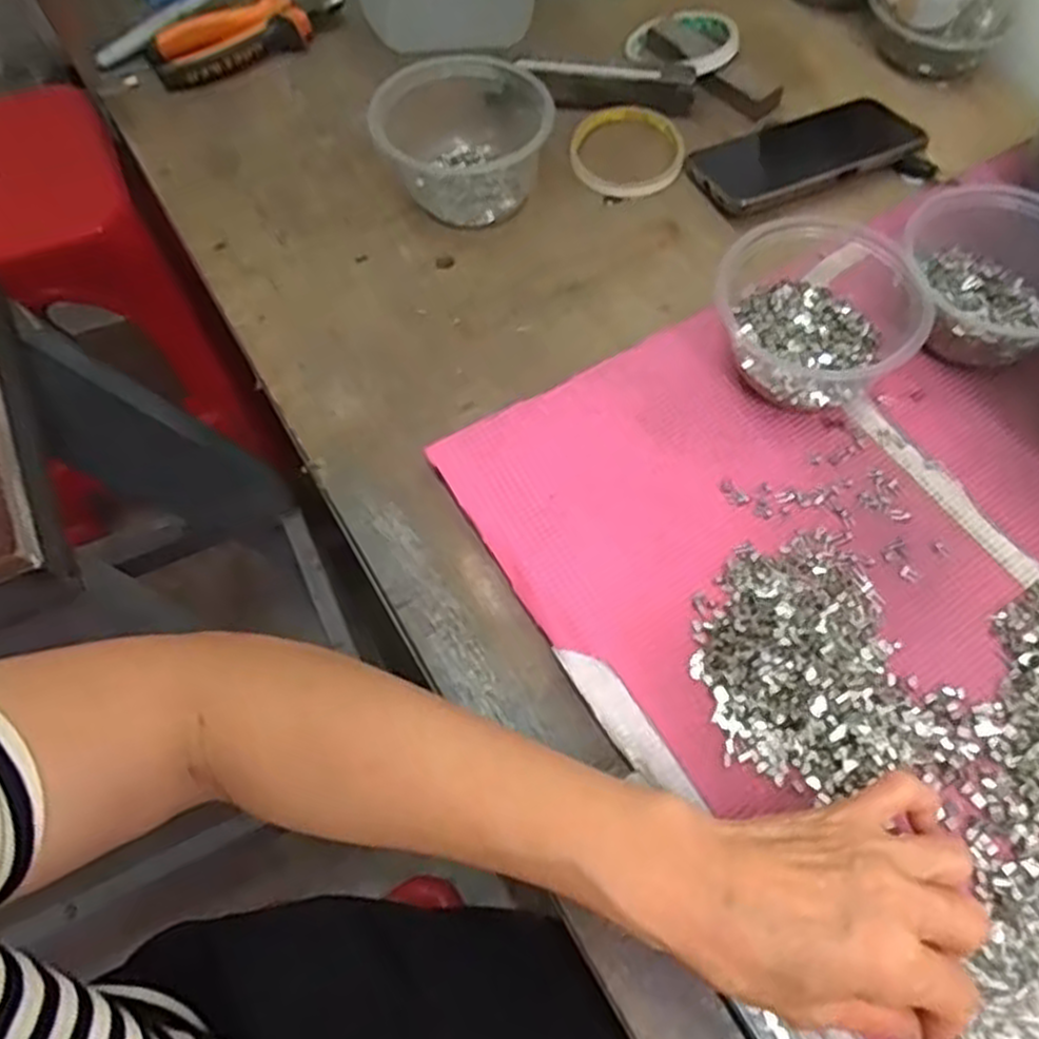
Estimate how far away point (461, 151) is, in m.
0.53
